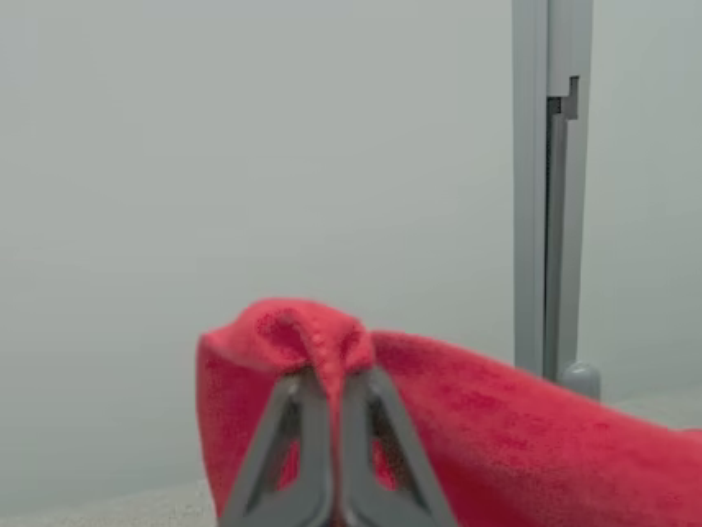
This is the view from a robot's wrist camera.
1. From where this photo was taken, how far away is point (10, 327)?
62.4 cm
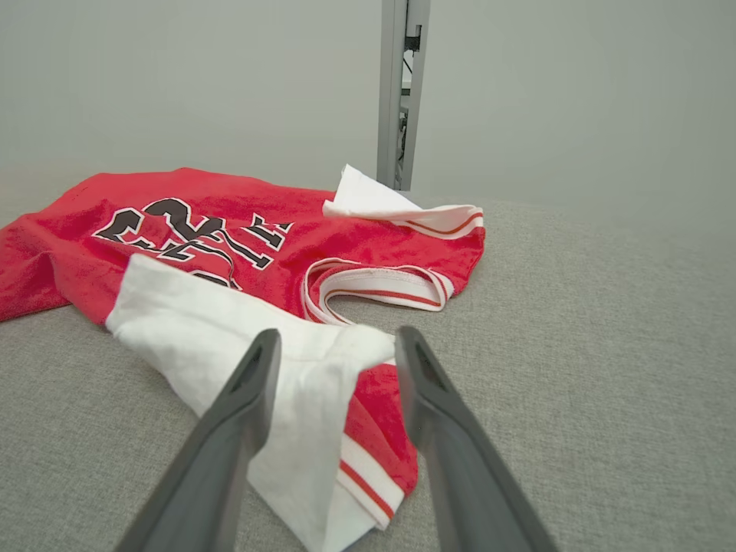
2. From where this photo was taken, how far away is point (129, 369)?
19.7 cm
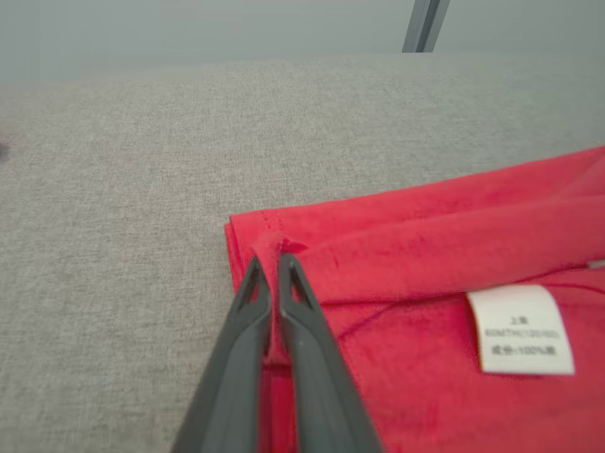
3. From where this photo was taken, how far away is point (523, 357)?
9.6 cm
